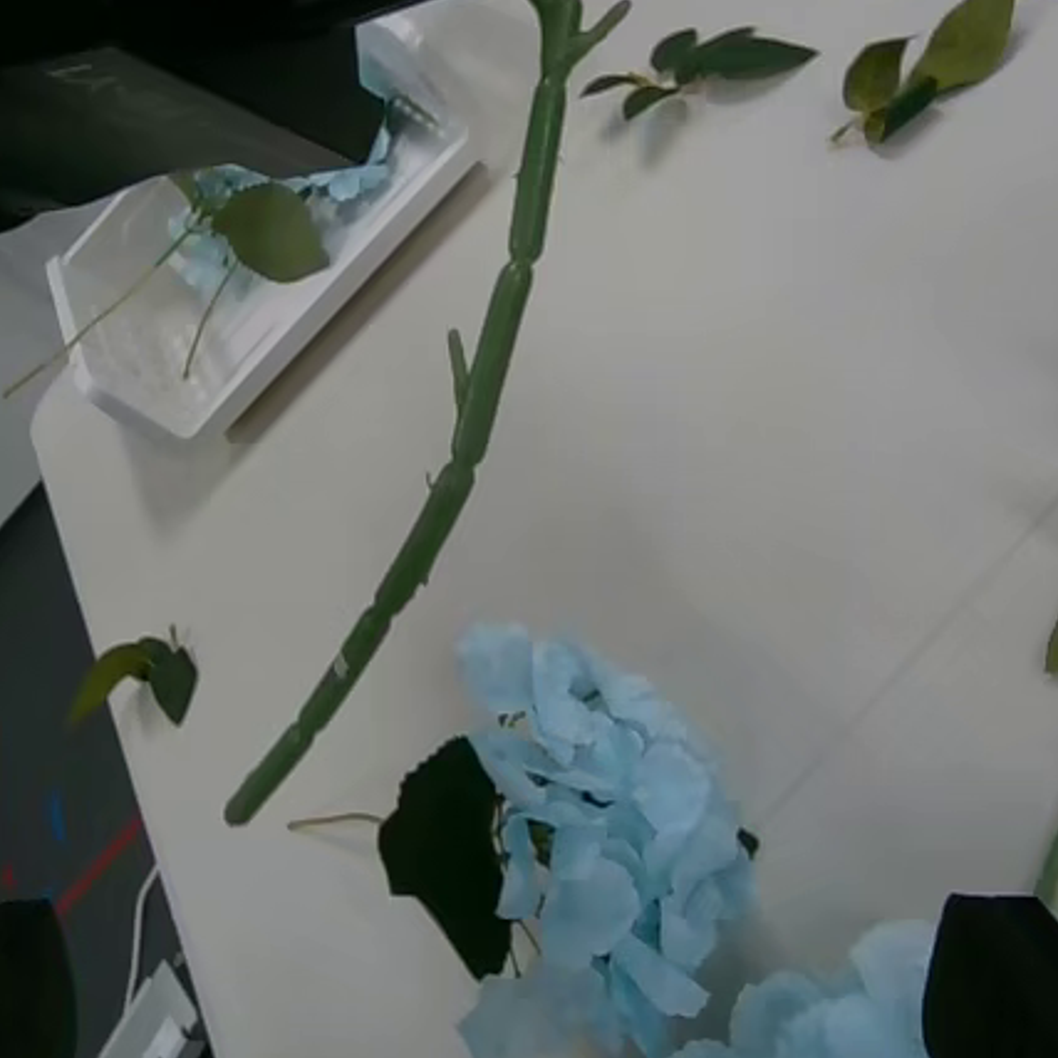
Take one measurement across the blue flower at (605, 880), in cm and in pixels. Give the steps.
Actual size ~ 14.7 cm
Edge pixels: (603, 663), (608, 1047)
Size in the image = sqrt((608 - 603)**2 + (1047 - 663)**2) = 384 px
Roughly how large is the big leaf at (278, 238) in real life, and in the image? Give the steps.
Actual size ~ 8.8 cm
Edge pixels: (238, 194), (309, 273)
Size in the image = sqrt((309 - 238)**2 + (273 - 194)**2) = 106 px
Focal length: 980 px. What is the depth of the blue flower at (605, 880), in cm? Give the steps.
Depth = focal length * actual size / size in the image = 980 * 14.7 / 384 = 37.5 cm
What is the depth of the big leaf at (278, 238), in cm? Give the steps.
Depth = focal length * actual size / size in the image = 980 * 8.8 / 106 = 81.4 cm
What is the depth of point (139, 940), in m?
1.704
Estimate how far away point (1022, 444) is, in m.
0.418
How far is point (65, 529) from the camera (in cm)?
90.6
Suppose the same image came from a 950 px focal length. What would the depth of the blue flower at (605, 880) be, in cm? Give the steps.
Depth = focal length * actual size / size in the image = 950 * 14.7 / 384 = 36.4 cm
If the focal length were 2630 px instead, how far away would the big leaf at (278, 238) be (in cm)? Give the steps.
Depth = focal length * actual size / size in the image = 2630 * 8.8 / 106 = 218.3 cm
